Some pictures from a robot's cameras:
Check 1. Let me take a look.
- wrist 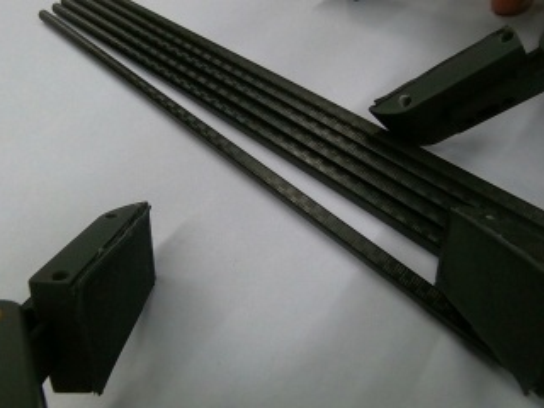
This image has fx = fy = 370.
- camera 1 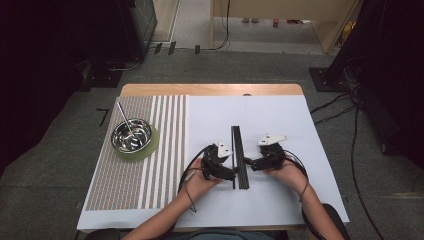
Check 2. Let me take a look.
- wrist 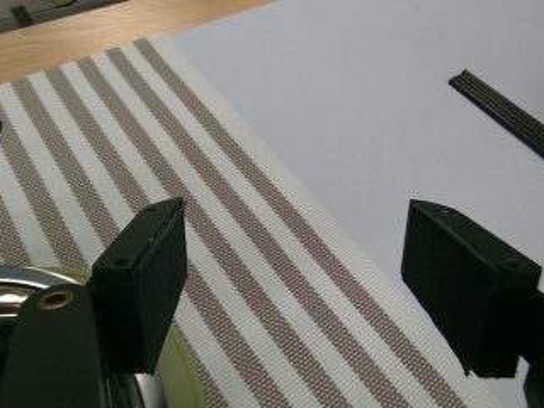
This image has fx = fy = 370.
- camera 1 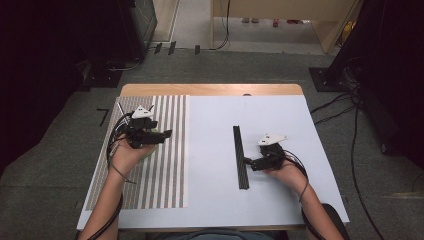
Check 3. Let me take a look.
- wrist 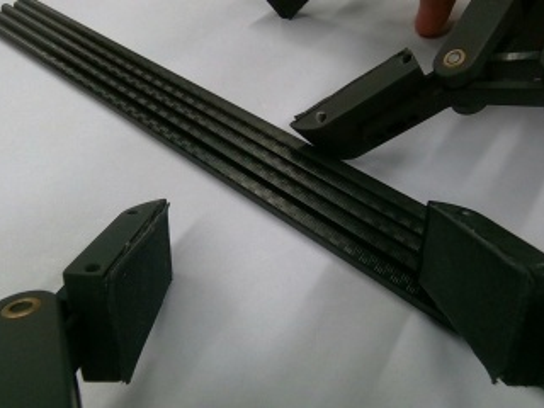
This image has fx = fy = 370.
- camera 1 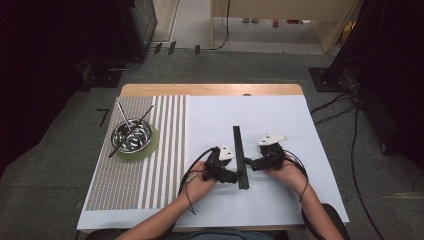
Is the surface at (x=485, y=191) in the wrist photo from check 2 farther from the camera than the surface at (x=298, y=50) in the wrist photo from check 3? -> Yes.
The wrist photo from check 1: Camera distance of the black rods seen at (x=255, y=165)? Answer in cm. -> 11.8 cm.
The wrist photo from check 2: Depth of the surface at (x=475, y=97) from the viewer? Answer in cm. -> 29.1 cm.
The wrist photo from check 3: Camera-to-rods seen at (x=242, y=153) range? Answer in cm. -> 12.5 cm.
